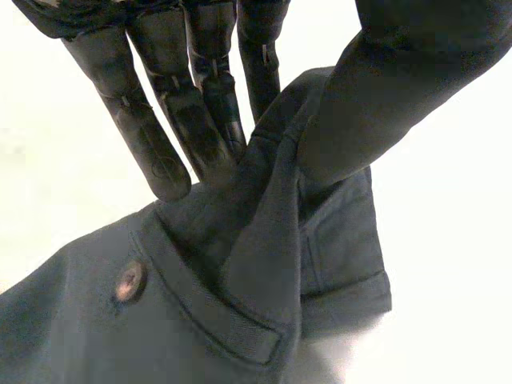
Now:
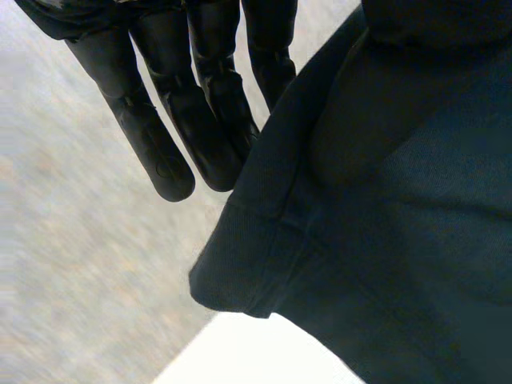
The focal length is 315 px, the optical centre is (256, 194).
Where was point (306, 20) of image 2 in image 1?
out of view
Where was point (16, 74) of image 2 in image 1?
out of view
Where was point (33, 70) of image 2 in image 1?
out of view
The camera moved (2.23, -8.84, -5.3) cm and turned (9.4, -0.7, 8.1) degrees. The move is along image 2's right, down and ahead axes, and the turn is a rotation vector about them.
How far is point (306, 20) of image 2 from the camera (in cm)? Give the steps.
Match in image 1: out of view, so can't triangulate
Depth by eye ≈ 68.6 cm
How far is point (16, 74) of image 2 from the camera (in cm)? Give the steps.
Match in image 1: out of view, so can't triangulate
Depth by eye ≈ 48.7 cm
